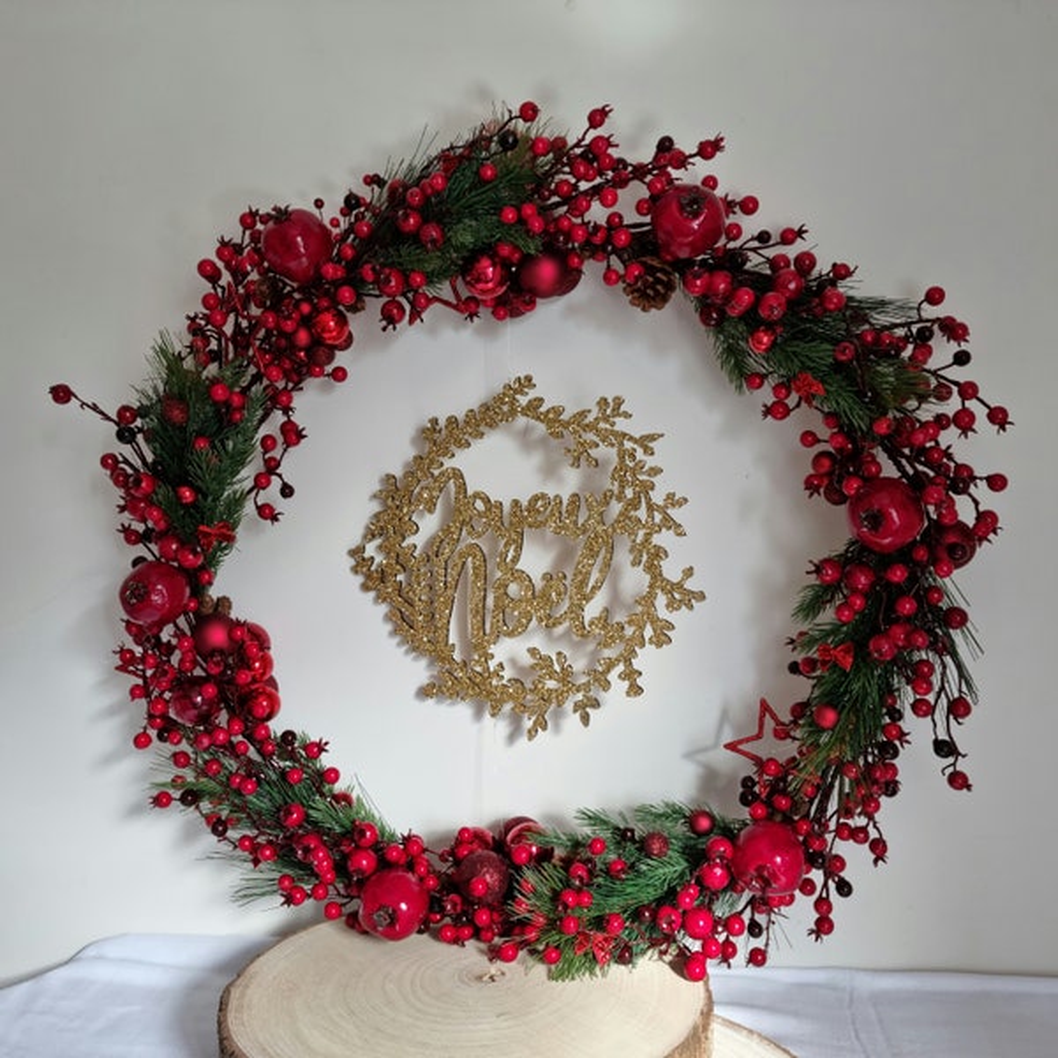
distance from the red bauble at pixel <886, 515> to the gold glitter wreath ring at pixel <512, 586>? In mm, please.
~214 millimetres.
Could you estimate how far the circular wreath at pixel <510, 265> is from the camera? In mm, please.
~892 millimetres.
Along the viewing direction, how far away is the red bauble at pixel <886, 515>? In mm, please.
~840 millimetres.
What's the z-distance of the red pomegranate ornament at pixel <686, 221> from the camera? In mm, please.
~853 millimetres.
